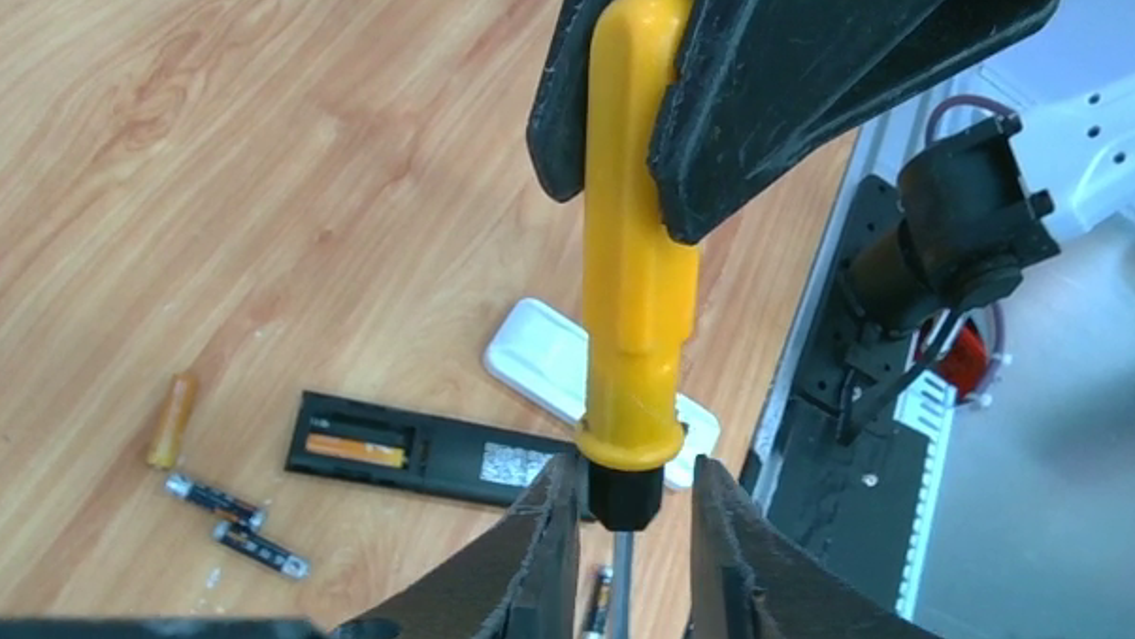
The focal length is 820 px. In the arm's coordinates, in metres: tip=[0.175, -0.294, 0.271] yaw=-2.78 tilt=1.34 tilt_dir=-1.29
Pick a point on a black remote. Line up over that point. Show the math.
Black remote: at (453, 458)
Going straight down, the gripper lands at: (634, 470)
Offset right in the image: about -0.001 m
Offset up in the image: about 0.080 m
Image right, in the arm's axes = (cos(yaw), sin(yaw)) = (cos(-2.78), sin(-2.78)) = (-0.935, -0.354)
Image up, in the arm's axes = (-sin(yaw), cos(yaw)) = (0.354, -0.935)
Move = offset right * image right + offset up * image up = -0.001 * (-0.935, -0.354) + 0.080 * (0.354, -0.935) = (0.029, -0.074) m
New position = tip + move = (0.175, -0.294) + (0.029, -0.074) = (0.204, -0.368) m
Distance to move = sqrt(0.029^2 + (-0.074)^2) = 0.079 m
Lined up to begin with (within 0.02 m)? 0.079 >= 0.02, so no
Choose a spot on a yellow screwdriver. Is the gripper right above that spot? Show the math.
Yellow screwdriver: at (636, 291)
Going straight down, the gripper lands at: (634, 470)
Offset right in the image: about -0.014 m
Offset up in the image: about 0.013 m
Image right, in the arm's axes = (cos(yaw), sin(yaw)) = (cos(-2.78), sin(-2.78)) = (-0.935, -0.354)
Image up, in the arm's axes = (-sin(yaw), cos(yaw)) = (0.354, -0.935)
Move = offset right * image right + offset up * image up = -0.014 * (-0.935, -0.354) + 0.013 * (0.354, -0.935) = (0.018, -0.007) m
New position = tip + move = (0.175, -0.294) + (0.018, -0.007) = (0.193, -0.301) m
Distance to move = sqrt(0.018^2 + (-0.007)^2) = 0.019 m
Lined up (within 0.02 m)? 0.019 < 0.02, so yes
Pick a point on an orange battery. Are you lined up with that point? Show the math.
Orange battery: at (168, 423)
Going straight down, the gripper lands at: (634, 470)
Offset right in the image: about -0.124 m
Offset up in the image: about 0.080 m
Image right, in the arm's axes = (cos(yaw), sin(yaw)) = (cos(-2.78), sin(-2.78)) = (-0.935, -0.354)
Image up, in the arm's axes = (-sin(yaw), cos(yaw)) = (0.354, -0.935)
Move = offset right * image right + offset up * image up = -0.124 * (-0.935, -0.354) + 0.080 * (0.354, -0.935) = (0.144, -0.031) m
New position = tip + move = (0.175, -0.294) + (0.144, -0.031) = (0.319, -0.325) m
Distance to move = sqrt(0.144^2 + (-0.031)^2) = 0.147 m
Lined up (within 0.02 m)? 0.147 >= 0.02, so no
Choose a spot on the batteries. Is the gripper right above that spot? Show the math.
Batteries: at (261, 553)
Going straight down, the gripper lands at: (634, 470)
Offset right in the image: about -0.077 m
Offset up in the image: about 0.029 m, after correcting for the viewing angle (in raw pixels, the point is below the landing spot)
Image right, in the arm's axes = (cos(yaw), sin(yaw)) = (cos(-2.78), sin(-2.78)) = (-0.935, -0.354)
Image up, in the arm's axes = (-sin(yaw), cos(yaw)) = (0.354, -0.935)
Move = offset right * image right + offset up * image up = -0.077 * (-0.935, -0.354) + 0.029 * (0.354, -0.935) = (0.082, 0.000) m
New position = tip + move = (0.175, -0.294) + (0.082, 0.000) = (0.257, -0.294) m
Distance to move = sqrt(0.082^2 + 0.000^2) = 0.082 m
Lined up (within 0.02 m)? 0.082 >= 0.02, so no
